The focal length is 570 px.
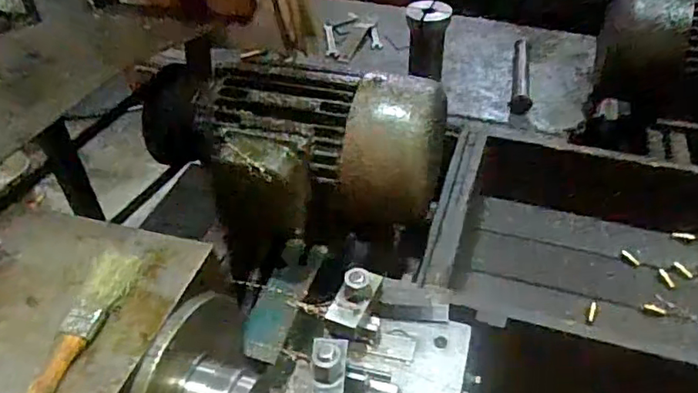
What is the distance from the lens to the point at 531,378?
2.025ft

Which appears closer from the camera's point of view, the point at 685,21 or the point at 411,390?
the point at 411,390

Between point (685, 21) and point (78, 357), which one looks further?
point (685, 21)

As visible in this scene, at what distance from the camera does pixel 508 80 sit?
873 mm

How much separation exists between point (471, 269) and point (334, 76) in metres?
0.292

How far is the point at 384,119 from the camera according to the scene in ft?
1.912

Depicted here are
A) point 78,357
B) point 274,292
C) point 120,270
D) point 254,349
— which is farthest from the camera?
point 274,292

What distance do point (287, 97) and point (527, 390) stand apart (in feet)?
1.347

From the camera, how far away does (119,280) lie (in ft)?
1.196

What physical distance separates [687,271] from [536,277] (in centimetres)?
18.3

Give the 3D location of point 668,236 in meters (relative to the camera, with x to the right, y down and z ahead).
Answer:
(0.416, 0.053, 0.739)

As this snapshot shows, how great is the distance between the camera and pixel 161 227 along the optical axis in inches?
33.70

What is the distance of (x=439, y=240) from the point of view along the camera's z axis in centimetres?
61.4

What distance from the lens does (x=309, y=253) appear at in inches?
26.45

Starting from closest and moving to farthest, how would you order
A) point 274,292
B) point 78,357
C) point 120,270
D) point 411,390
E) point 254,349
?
1. point 78,357
2. point 120,270
3. point 411,390
4. point 254,349
5. point 274,292

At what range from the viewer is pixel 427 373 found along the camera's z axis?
16.85 inches

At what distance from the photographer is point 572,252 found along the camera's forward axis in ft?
2.381

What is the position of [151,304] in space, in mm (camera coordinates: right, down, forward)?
(-124, 68, 358)

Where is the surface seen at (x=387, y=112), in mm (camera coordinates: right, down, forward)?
(39, -87, 584)

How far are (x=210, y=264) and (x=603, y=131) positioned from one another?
0.824m

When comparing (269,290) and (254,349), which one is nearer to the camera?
(254,349)

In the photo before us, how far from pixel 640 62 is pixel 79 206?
735 millimetres

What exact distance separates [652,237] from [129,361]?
0.665 m
